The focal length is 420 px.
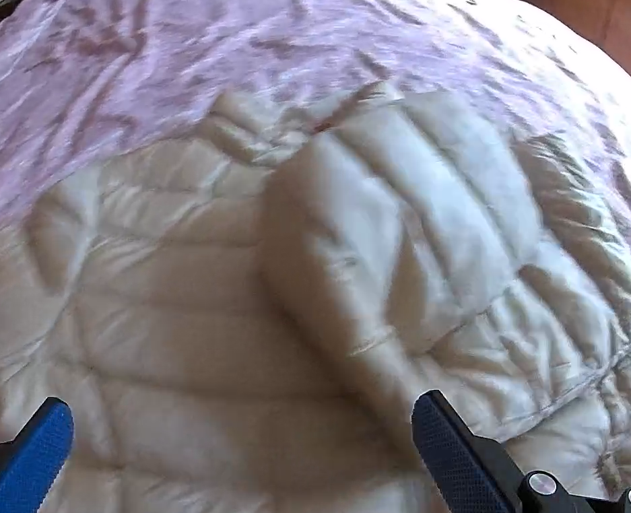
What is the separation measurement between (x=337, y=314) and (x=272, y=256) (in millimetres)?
47

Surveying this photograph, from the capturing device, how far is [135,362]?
185 mm

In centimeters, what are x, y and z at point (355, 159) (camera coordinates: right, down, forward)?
(2.1, -4.8, 19.9)

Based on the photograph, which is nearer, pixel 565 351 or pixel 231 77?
pixel 565 351

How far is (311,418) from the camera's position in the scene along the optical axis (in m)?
0.18

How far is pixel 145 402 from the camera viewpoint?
0.17 meters

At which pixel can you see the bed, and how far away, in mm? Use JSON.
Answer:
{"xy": [180, 52], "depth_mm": 502}

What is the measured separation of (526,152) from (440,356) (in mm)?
189

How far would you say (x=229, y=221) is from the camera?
0.25 m

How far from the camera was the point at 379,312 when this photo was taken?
0.18 metres

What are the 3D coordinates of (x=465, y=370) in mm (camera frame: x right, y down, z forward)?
(77, 55, 192)

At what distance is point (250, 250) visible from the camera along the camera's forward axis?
238mm

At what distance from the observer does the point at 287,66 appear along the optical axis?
0.46 m

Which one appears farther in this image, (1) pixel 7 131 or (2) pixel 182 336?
(1) pixel 7 131

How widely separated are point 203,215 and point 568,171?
10.80 inches

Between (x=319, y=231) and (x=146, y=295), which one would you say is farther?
(x=146, y=295)

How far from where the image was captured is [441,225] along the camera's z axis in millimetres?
196

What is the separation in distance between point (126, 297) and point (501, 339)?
0.21 meters
